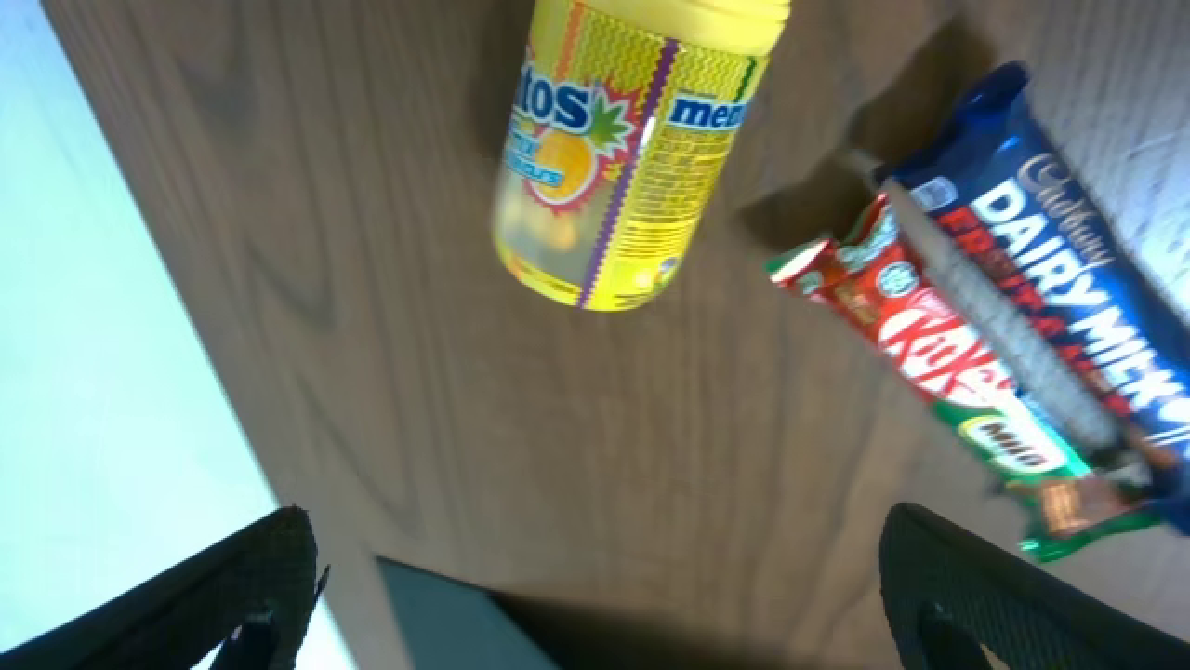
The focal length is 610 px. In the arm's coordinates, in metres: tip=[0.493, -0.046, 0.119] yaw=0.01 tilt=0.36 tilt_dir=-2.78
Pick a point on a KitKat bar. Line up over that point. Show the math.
KitKat bar: at (861, 278)
Going straight down, the gripper lands at: (722, 247)
Error right in the image ≈ 0.041 m
Error up in the image ≈ 0.006 m (measured parallel to the ground, though from here the point appears below the landing spot)
Image right, in the arm's axes = (cos(yaw), sin(yaw)) = (cos(0.01), sin(0.01)) = (1.000, 0.010)
Image up, in the arm's axes = (-sin(yaw), cos(yaw)) = (-0.010, 1.000)
Move = error right × image right + error up × image up = 0.041 × (1.000, 0.010) + 0.006 × (-0.010, 1.000) = (0.041, 0.006) m
New position = tip + move = (0.493, -0.046) + (0.041, 0.006) = (0.534, -0.040) m
Length of the move = √(0.041² + 0.006²) = 0.041 m
Lined up already (within 0.02 m)? 0.041 ≥ 0.02, so no
